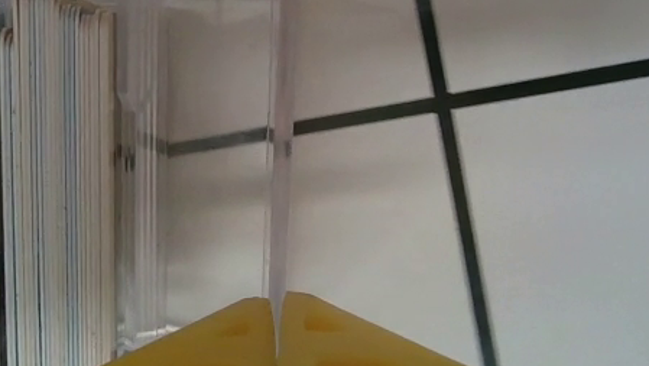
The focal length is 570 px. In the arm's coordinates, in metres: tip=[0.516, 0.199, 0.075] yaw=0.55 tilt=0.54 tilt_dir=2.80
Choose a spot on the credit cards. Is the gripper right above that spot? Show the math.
Credit cards: at (19, 200)
Going straight down, the gripper lands at: (355, 238)
Gap right in the picture ≈ -0.060 m
Gap up in the picture ≈ 0.017 m
Picture right, in the arm's axes = (cos(yaw), sin(yaw)) = (cos(0.55), sin(0.55)) = (0.853, 0.523)
Picture up, in the arm's axes = (-sin(yaw), cos(yaw)) = (-0.523, 0.853)
Move = gap right × picture right + gap up × picture up = -0.060 × (0.853, 0.523) + 0.017 × (-0.523, 0.853) = (-0.060, -0.017) m
Goal = tip + move = (0.516, 0.199) + (-0.060, -0.017) = (0.456, 0.182) m
Distance to move = √((-0.060)² + (-0.017)²) = 0.062 m
Lined up (within 0.02 m)? 0.062 ≥ 0.02, so no
